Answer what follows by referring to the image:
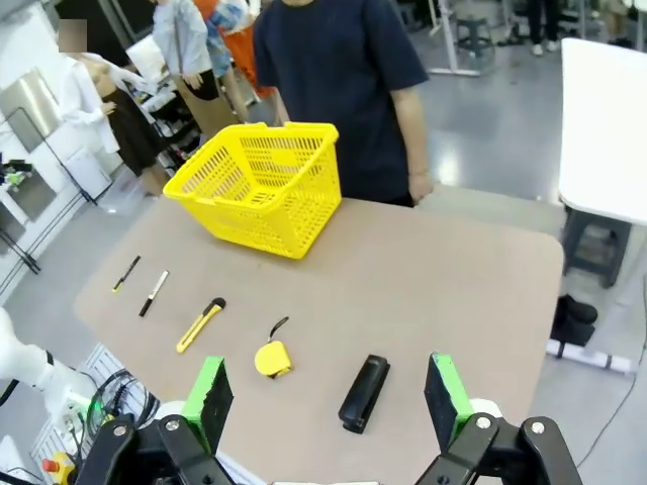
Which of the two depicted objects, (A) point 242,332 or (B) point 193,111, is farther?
(B) point 193,111

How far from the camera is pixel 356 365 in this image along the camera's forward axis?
22.63 inches

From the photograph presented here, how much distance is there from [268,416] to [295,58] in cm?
79.7

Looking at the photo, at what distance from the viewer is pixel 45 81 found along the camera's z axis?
308.8cm

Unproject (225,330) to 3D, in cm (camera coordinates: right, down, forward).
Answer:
(-19.4, 15.4, 70.3)

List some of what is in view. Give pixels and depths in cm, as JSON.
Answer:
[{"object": "tape measure", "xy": [271, 358], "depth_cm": 60.5}]

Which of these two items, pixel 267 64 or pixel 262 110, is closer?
pixel 267 64

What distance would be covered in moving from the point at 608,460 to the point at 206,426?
1536 mm

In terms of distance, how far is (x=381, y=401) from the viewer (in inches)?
20.47

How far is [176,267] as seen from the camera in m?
0.886

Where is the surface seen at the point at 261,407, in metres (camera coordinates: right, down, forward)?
(-0.104, 0.258, 0.571)

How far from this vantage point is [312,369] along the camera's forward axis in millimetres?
593

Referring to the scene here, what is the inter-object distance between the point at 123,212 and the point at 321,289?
10.596 ft

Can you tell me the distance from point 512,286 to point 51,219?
4749 millimetres

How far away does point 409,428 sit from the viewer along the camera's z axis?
1.570ft

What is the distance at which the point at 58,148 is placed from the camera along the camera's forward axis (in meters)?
3.481

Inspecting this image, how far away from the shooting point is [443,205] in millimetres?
2054

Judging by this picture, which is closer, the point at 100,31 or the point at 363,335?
the point at 363,335
